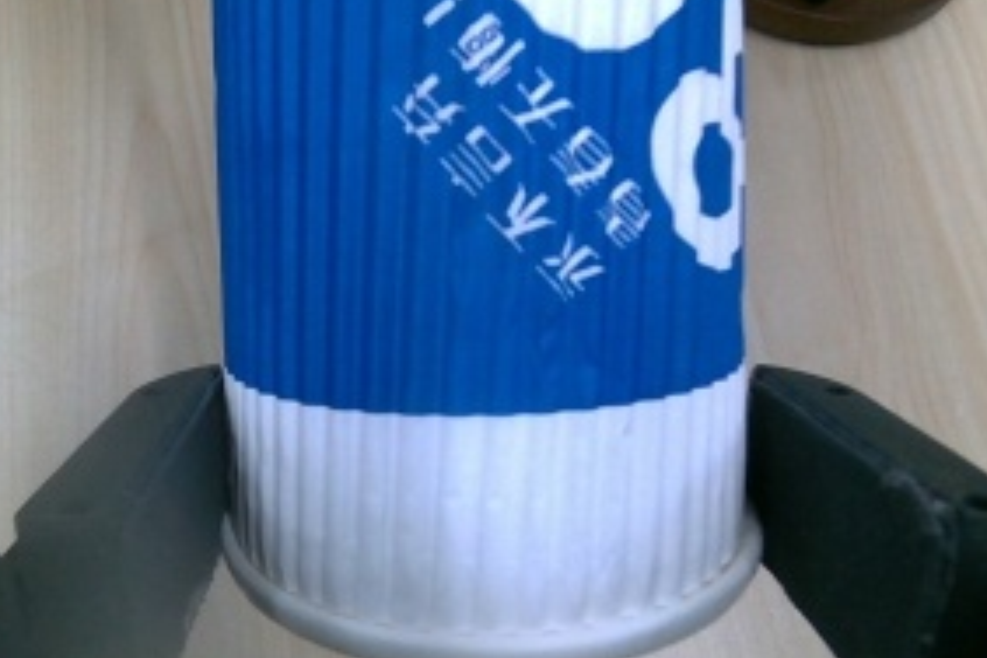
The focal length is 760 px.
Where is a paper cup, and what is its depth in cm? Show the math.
Pixel: (491, 523)
Edge pixels: (224, 312), (739, 302)
Size in pixels = sqrt((739 - 224)**2 + (312 - 302)**2) = 515 px
Real size ~ 5.2 cm
Distance from the camera = focal length * real size / size in pixels = 760 * 5.2 / 515 = 7.7 cm
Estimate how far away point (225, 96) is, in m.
0.07
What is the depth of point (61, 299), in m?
0.20
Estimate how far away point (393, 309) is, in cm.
6.9
